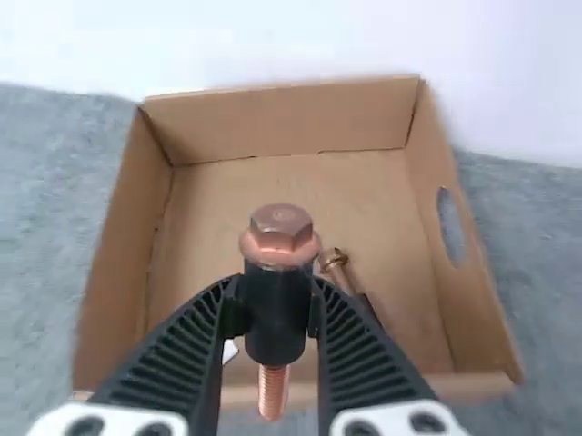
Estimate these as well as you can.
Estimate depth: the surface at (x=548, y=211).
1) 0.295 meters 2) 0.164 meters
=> 1) 0.295 meters
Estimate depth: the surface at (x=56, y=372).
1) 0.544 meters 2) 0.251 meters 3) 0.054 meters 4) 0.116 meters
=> 2) 0.251 meters
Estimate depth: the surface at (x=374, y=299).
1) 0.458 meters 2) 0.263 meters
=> 2) 0.263 meters
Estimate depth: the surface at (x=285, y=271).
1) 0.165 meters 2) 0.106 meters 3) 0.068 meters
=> 2) 0.106 meters
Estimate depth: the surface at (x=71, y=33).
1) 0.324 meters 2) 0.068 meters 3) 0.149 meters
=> 1) 0.324 meters
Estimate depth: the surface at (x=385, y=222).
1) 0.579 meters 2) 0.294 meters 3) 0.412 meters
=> 2) 0.294 meters
